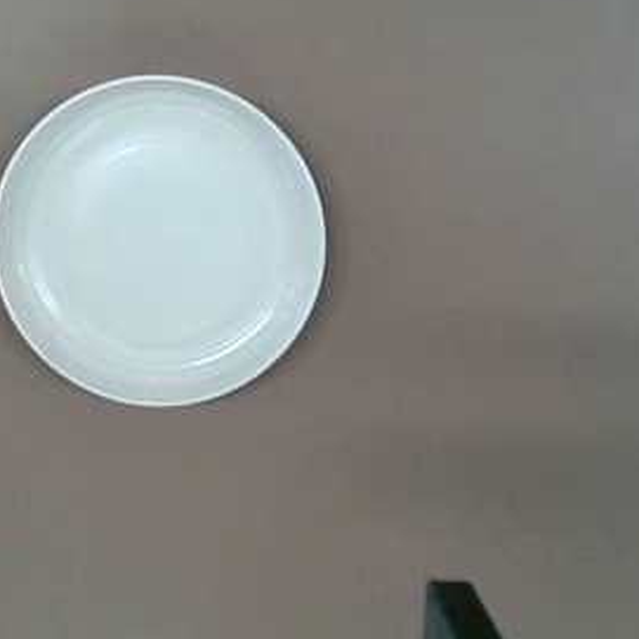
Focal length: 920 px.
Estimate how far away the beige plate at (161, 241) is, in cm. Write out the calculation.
Actual span ≈ 19.9 cm
Edge pixels: (157, 76), (157, 406)
Span in pixels = 406 − 76 = 330 px
Distance = focal length × actual span / span in pixels = 920 × 19.9 / 330 = 55.5 cm
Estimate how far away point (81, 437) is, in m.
0.588
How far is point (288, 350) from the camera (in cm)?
57.2
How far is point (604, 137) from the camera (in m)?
0.548
